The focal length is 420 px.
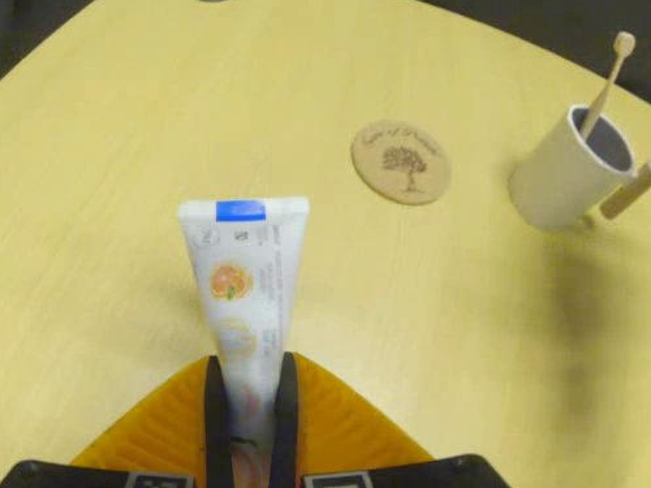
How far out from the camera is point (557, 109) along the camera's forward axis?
0.49 metres

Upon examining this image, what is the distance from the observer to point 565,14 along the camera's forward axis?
19.87 inches

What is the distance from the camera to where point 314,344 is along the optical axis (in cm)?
29.5

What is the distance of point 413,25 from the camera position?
1.702ft

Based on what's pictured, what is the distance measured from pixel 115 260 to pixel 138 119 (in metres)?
0.16

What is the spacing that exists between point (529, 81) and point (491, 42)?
10.4cm

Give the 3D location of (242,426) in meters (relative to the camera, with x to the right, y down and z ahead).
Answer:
(-0.023, 0.066, 0.117)

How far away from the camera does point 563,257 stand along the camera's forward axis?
38.3 centimetres

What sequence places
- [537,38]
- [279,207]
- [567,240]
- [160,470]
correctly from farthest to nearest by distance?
[537,38], [567,240], [279,207], [160,470]

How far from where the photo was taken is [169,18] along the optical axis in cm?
42.3

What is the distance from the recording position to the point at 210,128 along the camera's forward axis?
360 mm

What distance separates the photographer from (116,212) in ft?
0.99

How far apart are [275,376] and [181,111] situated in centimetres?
32.7

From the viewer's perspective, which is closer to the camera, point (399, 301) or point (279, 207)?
point (279, 207)

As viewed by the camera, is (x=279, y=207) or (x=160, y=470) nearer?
(x=160, y=470)

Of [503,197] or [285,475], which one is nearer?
[285,475]

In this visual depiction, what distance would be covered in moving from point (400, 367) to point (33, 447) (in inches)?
10.76

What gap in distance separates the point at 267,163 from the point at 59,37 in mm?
337

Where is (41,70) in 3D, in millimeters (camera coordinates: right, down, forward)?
(-312, -210, 342)

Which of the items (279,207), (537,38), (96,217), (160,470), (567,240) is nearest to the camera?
(160,470)

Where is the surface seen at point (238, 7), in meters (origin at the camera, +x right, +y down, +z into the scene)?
(-0.105, -0.356, 0.461)

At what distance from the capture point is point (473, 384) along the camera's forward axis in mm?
306

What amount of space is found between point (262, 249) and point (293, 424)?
58 millimetres
